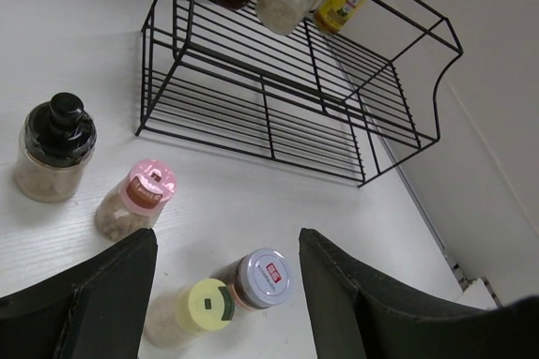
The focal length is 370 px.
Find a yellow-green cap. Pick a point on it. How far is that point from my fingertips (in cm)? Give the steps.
Where the fingertips would meet: at (226, 235), depth ≈ 14.9 cm
Yellow-green cap: at (206, 305), depth ≈ 32.7 cm
Ahead = object depth - fingertip depth = 32.7 - 14.9 = 17.8 cm
Right of the fingertips ≈ -2.5 cm
Down from the fingertips ≈ 8.1 cm
Distance = √(ahead² + right² + down²) = √(17.8² + (-2.5)² + 8.1²) = 19.7 cm
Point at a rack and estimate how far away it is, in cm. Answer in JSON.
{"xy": [197, 73], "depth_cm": 59.8}
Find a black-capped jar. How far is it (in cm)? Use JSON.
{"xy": [57, 136], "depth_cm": 31.4}
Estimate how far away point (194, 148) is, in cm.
52.9
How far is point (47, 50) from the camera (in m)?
0.47
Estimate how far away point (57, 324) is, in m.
0.07
